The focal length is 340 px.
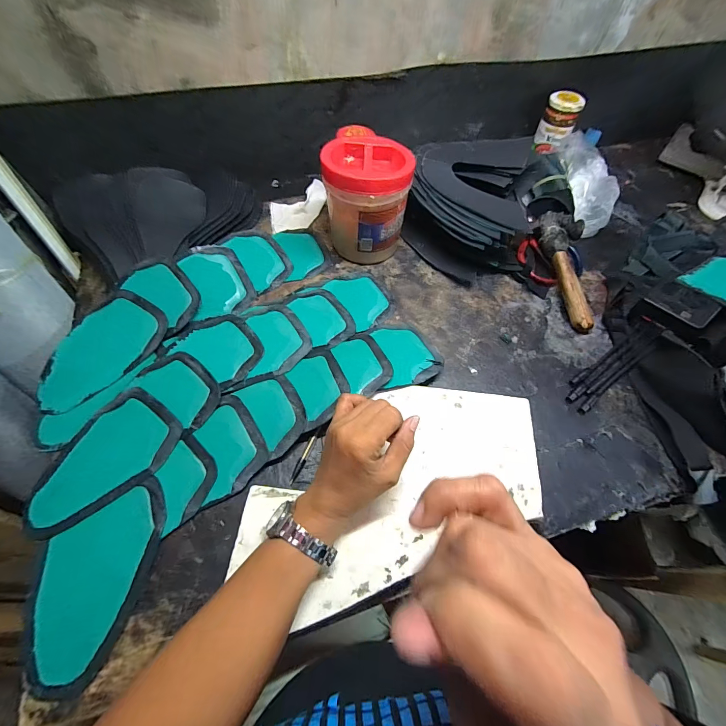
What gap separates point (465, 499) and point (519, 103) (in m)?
0.770

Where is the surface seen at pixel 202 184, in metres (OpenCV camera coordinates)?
(-0.272, -0.304, 0.585)

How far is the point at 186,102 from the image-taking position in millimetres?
505

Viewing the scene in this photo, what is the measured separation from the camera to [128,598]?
31.1 centimetres

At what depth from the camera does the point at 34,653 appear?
0.949ft

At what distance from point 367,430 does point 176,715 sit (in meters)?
0.224

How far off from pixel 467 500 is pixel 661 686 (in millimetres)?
1281

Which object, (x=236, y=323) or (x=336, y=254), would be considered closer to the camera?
(x=236, y=323)

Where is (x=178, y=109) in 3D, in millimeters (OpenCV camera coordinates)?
(-271, -374, 506)

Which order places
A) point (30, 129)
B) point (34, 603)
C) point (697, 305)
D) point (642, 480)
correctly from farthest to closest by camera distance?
point (30, 129)
point (697, 305)
point (642, 480)
point (34, 603)

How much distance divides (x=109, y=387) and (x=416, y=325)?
39.4cm

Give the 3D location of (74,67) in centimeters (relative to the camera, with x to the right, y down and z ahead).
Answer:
(-37.0, -38.0, 44.5)

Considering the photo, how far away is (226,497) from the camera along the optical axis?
357 millimetres

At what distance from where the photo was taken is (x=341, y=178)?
1.373 feet

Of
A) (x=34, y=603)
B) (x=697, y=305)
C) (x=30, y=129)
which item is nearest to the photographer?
(x=34, y=603)

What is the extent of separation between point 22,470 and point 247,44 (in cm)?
64.6

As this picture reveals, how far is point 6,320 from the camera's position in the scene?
16.01 inches

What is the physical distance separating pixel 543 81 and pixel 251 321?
676 millimetres

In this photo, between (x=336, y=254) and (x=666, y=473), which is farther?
(x=336, y=254)

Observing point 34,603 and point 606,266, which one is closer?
point 34,603

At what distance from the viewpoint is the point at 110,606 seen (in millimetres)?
306

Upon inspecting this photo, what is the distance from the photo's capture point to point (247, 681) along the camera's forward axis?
9.44 inches

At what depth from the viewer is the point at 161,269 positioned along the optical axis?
0.460m
